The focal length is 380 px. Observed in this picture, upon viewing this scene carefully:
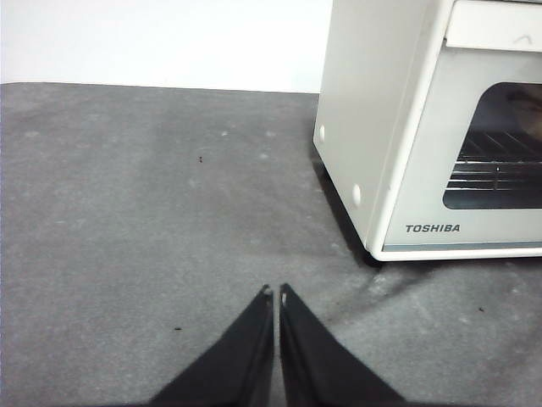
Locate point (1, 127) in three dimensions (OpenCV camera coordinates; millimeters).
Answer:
(-355, -98, 496)

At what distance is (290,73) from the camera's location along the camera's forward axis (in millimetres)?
699

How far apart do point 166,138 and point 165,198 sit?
150 mm

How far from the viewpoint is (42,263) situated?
0.964 feet

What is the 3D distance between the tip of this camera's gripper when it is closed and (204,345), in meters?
0.140

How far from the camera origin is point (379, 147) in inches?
10.45

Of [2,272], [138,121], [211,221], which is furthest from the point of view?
[138,121]

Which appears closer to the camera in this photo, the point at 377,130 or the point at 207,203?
the point at 377,130

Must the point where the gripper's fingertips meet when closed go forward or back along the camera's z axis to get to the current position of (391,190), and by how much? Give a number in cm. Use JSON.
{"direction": "forward", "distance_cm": 13.3}

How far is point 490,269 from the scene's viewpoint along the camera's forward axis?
0.327 meters

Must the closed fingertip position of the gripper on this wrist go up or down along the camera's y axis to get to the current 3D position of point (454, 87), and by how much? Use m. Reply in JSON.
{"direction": "up", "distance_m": 0.095}

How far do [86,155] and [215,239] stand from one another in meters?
0.219

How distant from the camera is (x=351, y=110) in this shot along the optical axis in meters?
0.322

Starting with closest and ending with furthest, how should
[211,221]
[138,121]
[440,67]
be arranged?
[440,67], [211,221], [138,121]

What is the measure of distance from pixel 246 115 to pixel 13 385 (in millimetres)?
462

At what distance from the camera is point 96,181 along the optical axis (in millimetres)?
402

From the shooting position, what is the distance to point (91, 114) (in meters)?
0.551

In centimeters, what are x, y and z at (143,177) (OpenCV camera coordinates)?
(-14.4, -2.8, 41.4)

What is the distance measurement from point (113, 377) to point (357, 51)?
0.283 m

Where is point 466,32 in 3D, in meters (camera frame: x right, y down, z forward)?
(0.097, -0.088, 0.199)

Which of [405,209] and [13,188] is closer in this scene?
[405,209]

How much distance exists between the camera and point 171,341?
0.243 m

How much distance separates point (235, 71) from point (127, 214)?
417 mm

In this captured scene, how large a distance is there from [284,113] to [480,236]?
1.305 feet

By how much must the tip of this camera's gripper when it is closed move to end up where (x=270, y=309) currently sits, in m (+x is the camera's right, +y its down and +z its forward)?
(-0.003, -0.002, -0.024)

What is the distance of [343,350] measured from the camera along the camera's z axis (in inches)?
3.19

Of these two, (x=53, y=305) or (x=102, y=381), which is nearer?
(x=102, y=381)
